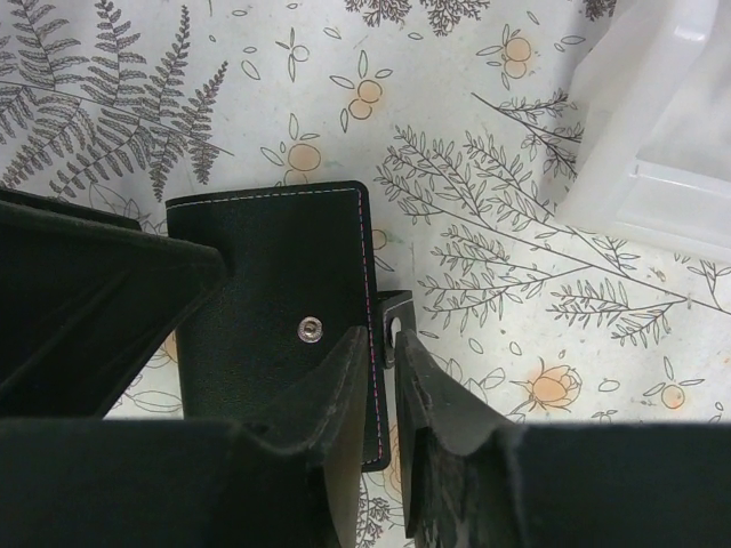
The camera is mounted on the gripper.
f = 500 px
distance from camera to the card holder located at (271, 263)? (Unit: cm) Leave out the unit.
17.6

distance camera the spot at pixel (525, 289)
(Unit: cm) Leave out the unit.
19.1

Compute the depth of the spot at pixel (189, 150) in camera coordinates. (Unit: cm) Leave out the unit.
19.8

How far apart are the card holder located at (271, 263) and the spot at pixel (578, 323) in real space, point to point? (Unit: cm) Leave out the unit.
11.9

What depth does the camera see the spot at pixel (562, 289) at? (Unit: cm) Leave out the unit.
19.0

